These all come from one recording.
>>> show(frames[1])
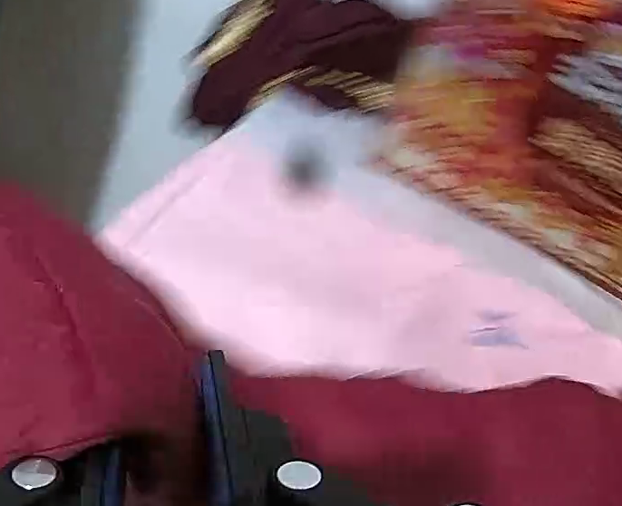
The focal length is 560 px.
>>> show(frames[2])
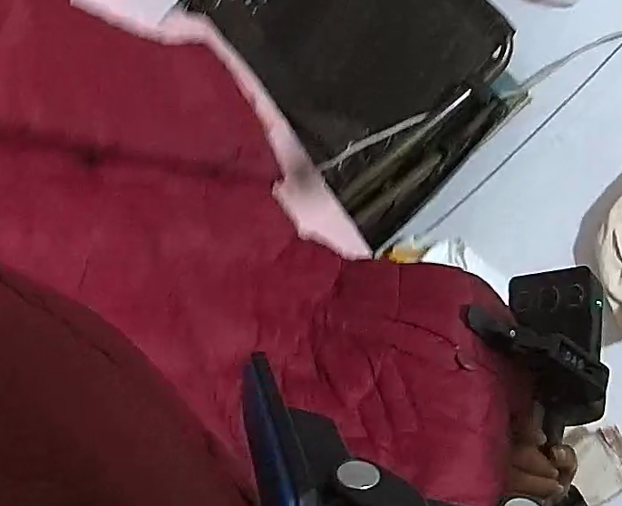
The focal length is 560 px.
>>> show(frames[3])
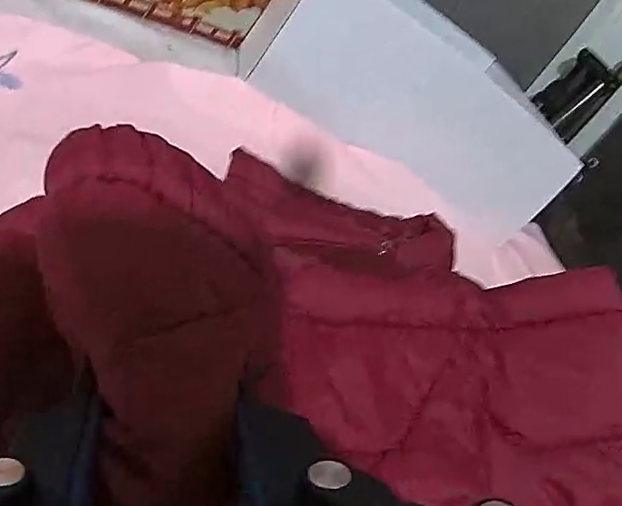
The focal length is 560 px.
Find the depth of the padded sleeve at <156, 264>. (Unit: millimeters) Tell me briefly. 126 millimeters or so.
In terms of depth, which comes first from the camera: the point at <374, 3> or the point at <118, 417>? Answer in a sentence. The point at <118, 417> is closest.
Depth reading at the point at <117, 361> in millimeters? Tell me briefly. 105 millimeters.
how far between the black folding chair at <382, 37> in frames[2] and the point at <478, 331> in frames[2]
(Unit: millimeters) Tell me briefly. Close to 707 millimeters.
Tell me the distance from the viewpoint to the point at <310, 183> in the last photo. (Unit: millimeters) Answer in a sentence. That's 427 millimeters.
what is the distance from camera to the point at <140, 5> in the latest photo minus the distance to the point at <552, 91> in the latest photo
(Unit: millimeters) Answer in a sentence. I'd say -429 millimeters.
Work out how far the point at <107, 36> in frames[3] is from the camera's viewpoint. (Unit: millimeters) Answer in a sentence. I'd estimate 410 millimeters.
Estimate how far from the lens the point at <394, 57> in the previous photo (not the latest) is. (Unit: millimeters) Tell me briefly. Estimated at 927 millimeters.
